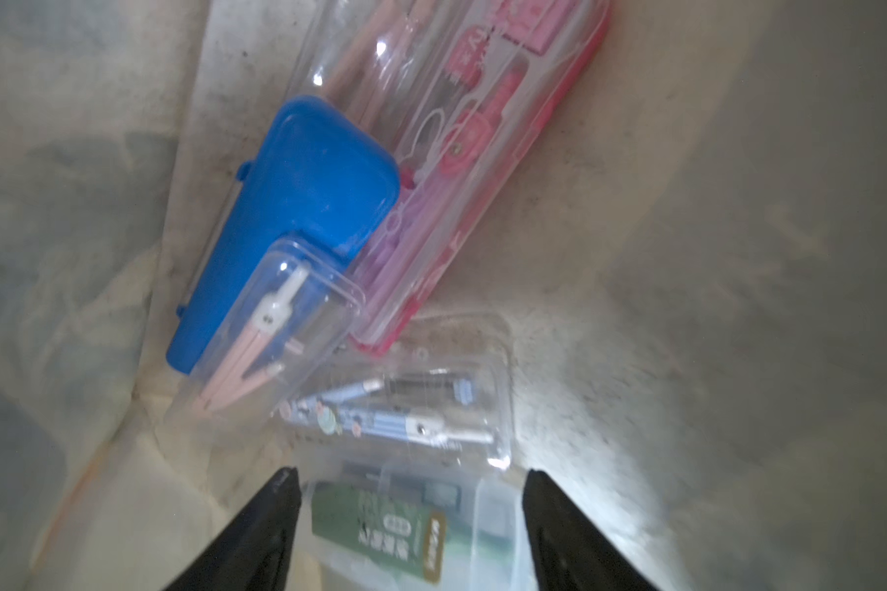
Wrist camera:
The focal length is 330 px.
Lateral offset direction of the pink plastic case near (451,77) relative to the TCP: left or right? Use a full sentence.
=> Relative to the end effector, the pink plastic case near (451,77) falls on the right.
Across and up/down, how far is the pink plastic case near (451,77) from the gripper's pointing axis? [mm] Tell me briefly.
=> Move 10 millimetres to the right and 101 millimetres up.
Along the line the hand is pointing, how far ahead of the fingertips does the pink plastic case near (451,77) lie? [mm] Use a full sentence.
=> Projected onto the approach axis, the distance from the fingertips to the pink plastic case near (451,77) comes to 79 millimetres.
